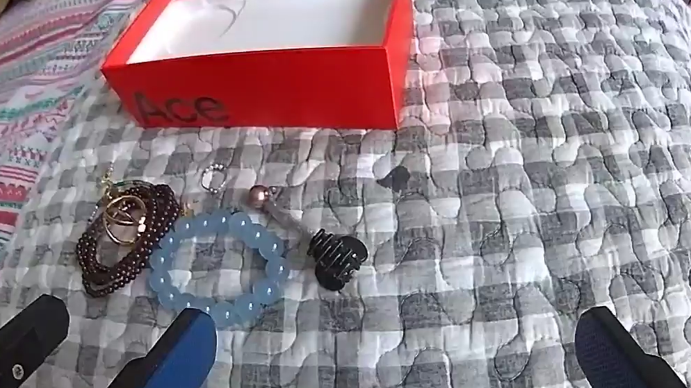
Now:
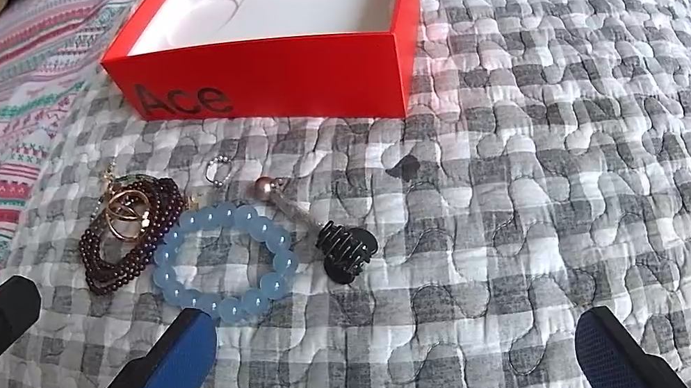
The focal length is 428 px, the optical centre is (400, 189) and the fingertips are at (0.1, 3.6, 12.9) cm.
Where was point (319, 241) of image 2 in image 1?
[310, 249]
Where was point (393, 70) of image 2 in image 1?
[385, 83]
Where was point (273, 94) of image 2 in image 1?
[268, 104]
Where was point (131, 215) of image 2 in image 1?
[127, 220]
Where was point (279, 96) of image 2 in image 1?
[274, 106]
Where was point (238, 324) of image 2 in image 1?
[231, 328]
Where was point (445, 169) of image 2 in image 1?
[434, 179]
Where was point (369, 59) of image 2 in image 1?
[362, 71]
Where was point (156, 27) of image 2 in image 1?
[154, 35]
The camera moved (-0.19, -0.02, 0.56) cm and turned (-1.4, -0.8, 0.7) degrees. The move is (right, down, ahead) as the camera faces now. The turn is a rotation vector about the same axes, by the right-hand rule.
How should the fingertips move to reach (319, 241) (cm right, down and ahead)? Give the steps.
Same point in image 1: (310, 249)
Lens distortion: small
With the camera's turn undone = (310, 249) rotated by (1.4, 0.8, -0.7) degrees = (317, 239)
Disparity in x = 317 - 319 = -2 px, too small to triangulate
Depth by eye ≈ 17.5 cm
Right of the camera = (x - centre x) · depth / focal length = (319 - 400) · 17.5 / 428 = -3.3 cm
Down from the camera = (y - centre y) · depth / focal length = (241 - 189) · 17.5 / 428 = 2.1 cm
Offset = (right, down, depth) - fingertips = (-3.3, 2.1, 17.5) - (0.1, 3.6, 12.9) = (-3.4, -1.5, 4.6) cm
Between the fingers? no
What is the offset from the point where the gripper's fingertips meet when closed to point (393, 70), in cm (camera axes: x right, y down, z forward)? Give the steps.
Same point in image 1: (385, 83)
Lens distortion: small
With the camera's turn undone = (385, 83) rotated by (1.4, 0.8, -0.7) degrees = (390, 72)
Disparity in x = 390 - 393 = -3 px, too small to triangulate
Depth by eye ≈ 19.3 cm
Right of the camera = (x - centre x) · depth / focal length = (393 - 400) · 19.3 / 428 = -0.3 cm
Down from the camera = (y - centre y) · depth / focal length = (70 - 189) · 19.3 / 428 = -5.4 cm
Offset = (right, down, depth) - fingertips = (-0.3, -5.4, 19.3) - (0.1, 3.6, 12.9) = (-0.4, -9.0, 6.4) cm
Between the fingers? no
